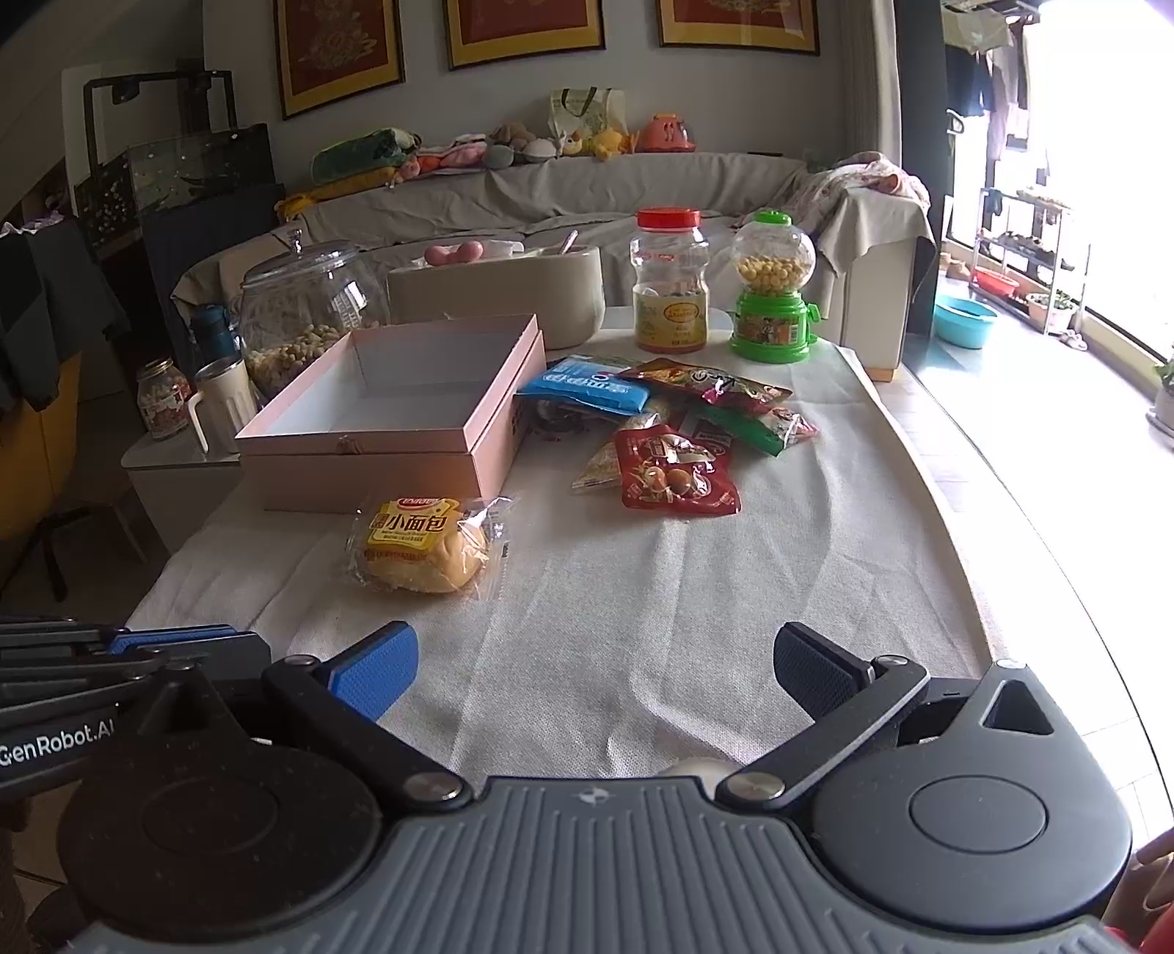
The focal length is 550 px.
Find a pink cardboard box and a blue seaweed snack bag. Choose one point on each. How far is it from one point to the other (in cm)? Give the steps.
Pink cardboard box: at (405, 409), depth ~ 48.9 cm
Blue seaweed snack bag: at (585, 382), depth ~ 40.6 cm
Offset in the image plane ~ 17.0 cm
Depth offset = 48.9 - 40.6 = 8.3 cm
Straight-line distance = sqrt(offset in the image plane**2 + depth offset**2) = sqrt(17.0**2 + 8.3**2) = 18.9 cm
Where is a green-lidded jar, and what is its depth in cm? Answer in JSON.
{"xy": [772, 253], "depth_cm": 47.6}
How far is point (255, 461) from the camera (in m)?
0.35
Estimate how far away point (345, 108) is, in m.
1.89
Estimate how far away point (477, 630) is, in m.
0.28
